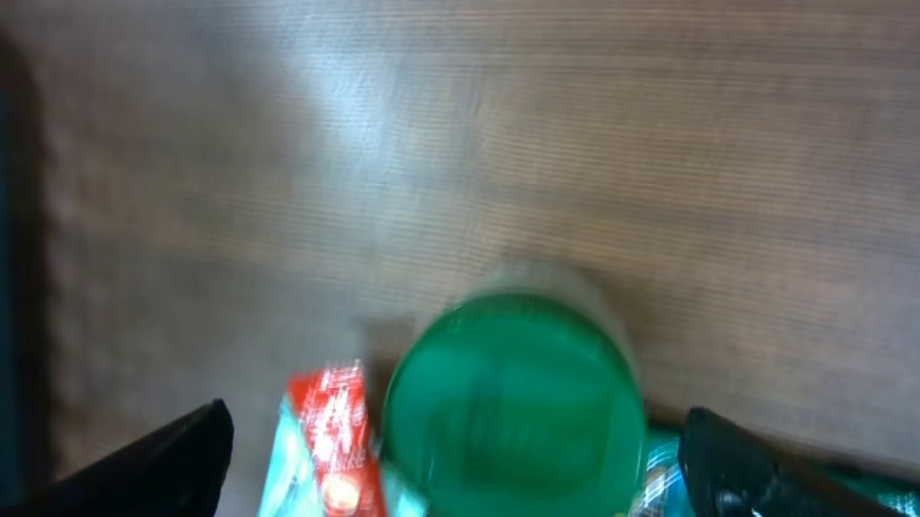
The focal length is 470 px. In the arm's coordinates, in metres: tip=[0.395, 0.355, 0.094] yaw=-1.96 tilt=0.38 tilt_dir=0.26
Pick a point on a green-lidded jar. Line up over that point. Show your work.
Green-lidded jar: at (515, 415)
Where the gripper would land: (476, 386)
Error right in the image ≈ 0.010 m
Error up in the image ≈ -0.007 m
Image right, in the arm's axes = (cos(yaw), sin(yaw)) = (cos(-1.96), sin(-1.96)) = (-0.379, -0.925)
Image up, in the arm's axes = (-sin(yaw), cos(yaw)) = (0.925, -0.379)
Move = error right × image right + error up × image up = 0.010 × (-0.379, -0.925) + (-0.007) × (0.925, -0.379) = (-0.010, -0.007) m
Target = tip + move = (0.395, 0.355) + (-0.010, -0.007) = (0.385, 0.348) m
Distance to move = √((-0.010)² + (-0.007)²) = 0.012 m
Lined up before moving (within 0.02 m)? 0.012 < 0.02, so yes
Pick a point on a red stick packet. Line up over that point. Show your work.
Red stick packet: at (327, 392)
Where the gripper would land: (476, 386)
Error right in the image ≈ -0.073 m
Error up in the image ≈ -0.033 m
Image right, in the arm's axes = (cos(yaw), sin(yaw)) = (cos(-1.96), sin(-1.96)) = (-0.379, -0.925)
Image up, in the arm's axes = (-sin(yaw), cos(yaw)) = (0.925, -0.379)
Move = error right × image right + error up × image up = -0.073 × (-0.379, -0.925) + (-0.033) × (0.925, -0.379) = (-0.003, 0.080) m
Target = tip + move = (0.395, 0.355) + (-0.003, 0.080) = (0.392, 0.435) m
Distance to move = √((-0.003)² + 0.080²) = 0.080 m
Lined up before moving (within 0.02 m)? 0.080 ≥ 0.02, so no
